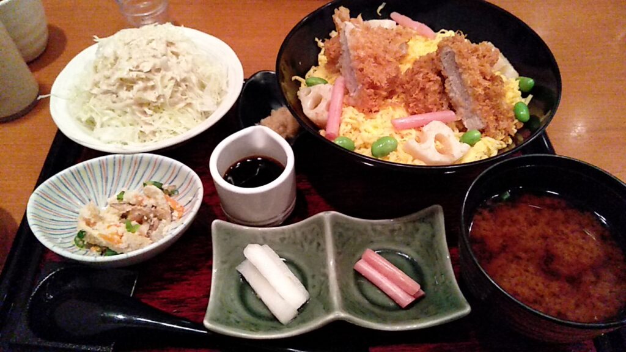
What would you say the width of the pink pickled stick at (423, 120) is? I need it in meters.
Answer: 0.008
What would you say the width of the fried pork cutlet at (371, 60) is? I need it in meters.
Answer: 0.047
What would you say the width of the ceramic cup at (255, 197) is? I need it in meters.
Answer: 0.050
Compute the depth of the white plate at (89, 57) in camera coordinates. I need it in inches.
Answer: 17.4
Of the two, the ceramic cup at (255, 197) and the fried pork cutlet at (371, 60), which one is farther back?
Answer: fried pork cutlet
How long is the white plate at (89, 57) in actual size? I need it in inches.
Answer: 5.8
